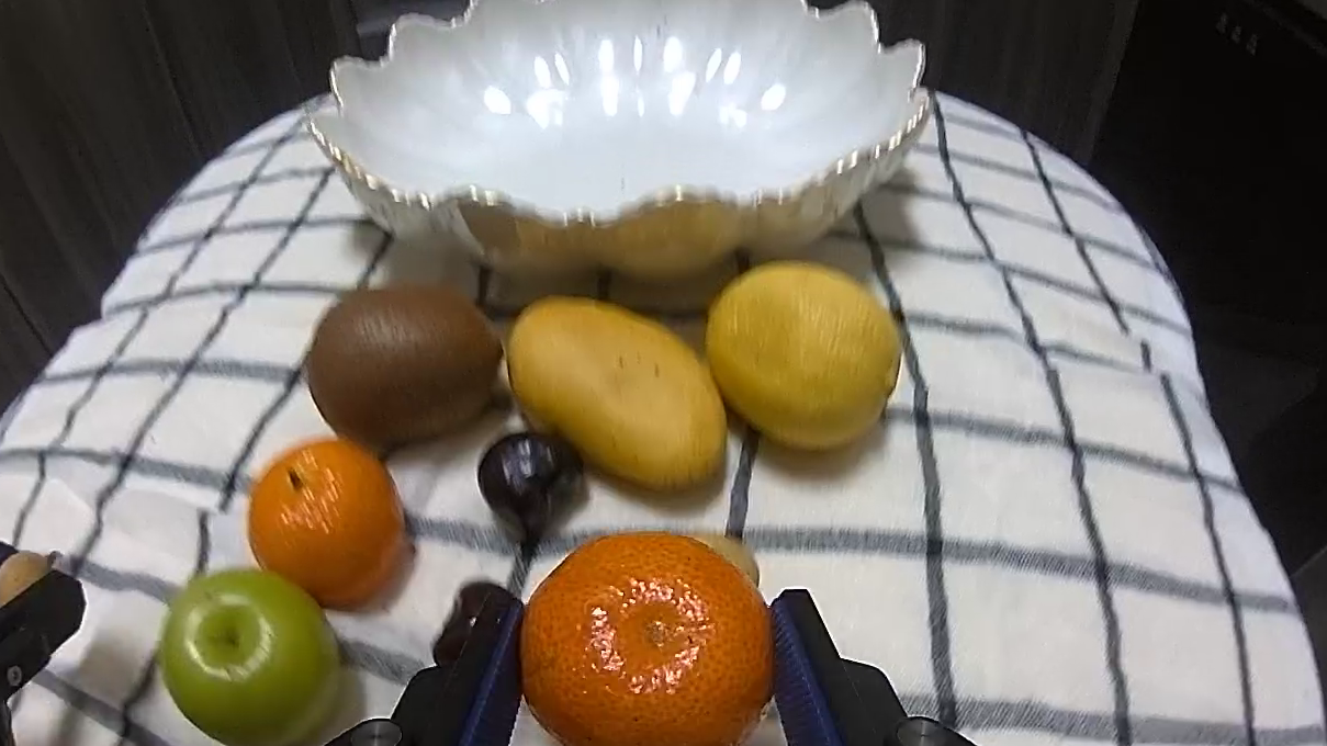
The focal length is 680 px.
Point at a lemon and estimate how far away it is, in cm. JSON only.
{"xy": [802, 351], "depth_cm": 18.4}
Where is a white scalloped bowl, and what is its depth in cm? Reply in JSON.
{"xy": [656, 128], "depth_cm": 34.5}
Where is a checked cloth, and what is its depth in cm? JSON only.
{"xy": [1047, 549], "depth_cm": 18.8}
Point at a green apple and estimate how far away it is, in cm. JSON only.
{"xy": [248, 647], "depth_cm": 13.2}
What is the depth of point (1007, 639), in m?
0.17
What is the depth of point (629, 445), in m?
0.19
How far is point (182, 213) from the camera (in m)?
0.33
